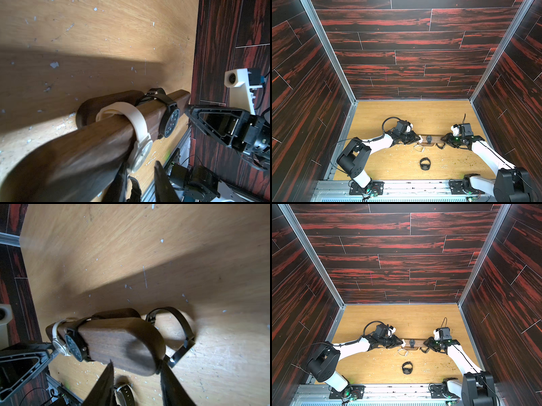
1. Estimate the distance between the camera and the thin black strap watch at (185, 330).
It's about 123 mm away.
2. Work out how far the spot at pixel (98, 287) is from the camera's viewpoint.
It's roughly 242 mm from the lens.
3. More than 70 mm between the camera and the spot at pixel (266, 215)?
Yes
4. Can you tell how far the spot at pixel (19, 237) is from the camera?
It's roughly 622 mm from the lens.
